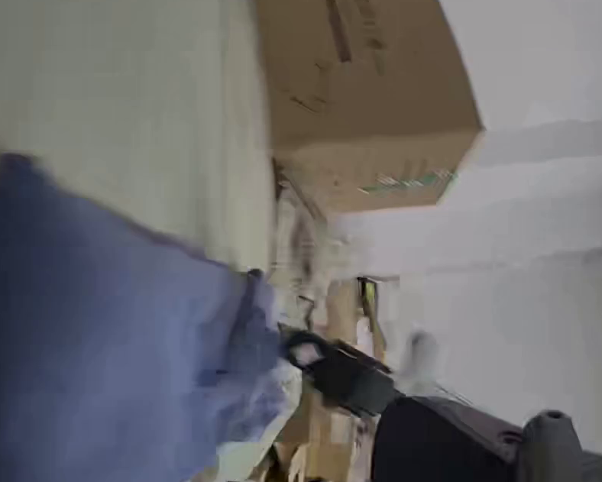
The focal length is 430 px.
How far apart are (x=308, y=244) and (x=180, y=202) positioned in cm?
64.6

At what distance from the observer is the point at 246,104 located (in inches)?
25.85

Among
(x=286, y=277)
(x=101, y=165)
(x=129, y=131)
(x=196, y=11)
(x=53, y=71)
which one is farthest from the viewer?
(x=286, y=277)

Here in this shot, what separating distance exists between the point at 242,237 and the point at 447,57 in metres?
0.746

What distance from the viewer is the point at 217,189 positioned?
42.5cm

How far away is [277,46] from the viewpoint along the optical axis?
1.010 metres

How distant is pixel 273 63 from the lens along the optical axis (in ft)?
3.276

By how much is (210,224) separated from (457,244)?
3.254 metres

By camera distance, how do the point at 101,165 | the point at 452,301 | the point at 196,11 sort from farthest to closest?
the point at 452,301 > the point at 196,11 > the point at 101,165

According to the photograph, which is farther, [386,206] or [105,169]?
[386,206]

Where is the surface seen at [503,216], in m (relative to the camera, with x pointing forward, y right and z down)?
(3.327, 1.634, -0.152)

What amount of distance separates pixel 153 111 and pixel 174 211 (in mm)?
72

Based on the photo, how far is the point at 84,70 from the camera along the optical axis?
175 mm

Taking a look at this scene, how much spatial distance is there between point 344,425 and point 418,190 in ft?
3.083

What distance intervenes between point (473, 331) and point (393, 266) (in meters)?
0.835

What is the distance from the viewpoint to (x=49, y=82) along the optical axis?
14.7cm

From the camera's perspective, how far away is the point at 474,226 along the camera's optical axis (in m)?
3.349

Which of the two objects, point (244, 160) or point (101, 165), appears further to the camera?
point (244, 160)

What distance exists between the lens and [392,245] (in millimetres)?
3343

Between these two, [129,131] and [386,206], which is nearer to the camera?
[129,131]

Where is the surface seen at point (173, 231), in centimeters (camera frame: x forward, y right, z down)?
(28.7, -8.6, -0.6)

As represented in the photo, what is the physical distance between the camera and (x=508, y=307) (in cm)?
334.5

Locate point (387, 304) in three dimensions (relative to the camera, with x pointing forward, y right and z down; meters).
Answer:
(3.424, 0.692, 0.487)
